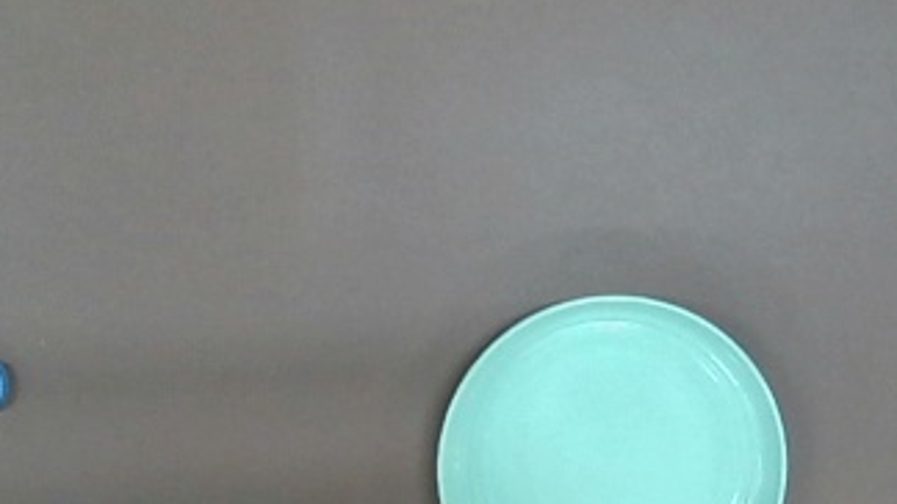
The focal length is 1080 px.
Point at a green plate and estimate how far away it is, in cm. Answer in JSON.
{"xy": [610, 474], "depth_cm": 62.4}
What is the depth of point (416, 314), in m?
0.618
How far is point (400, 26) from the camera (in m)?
0.601
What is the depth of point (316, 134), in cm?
60.7
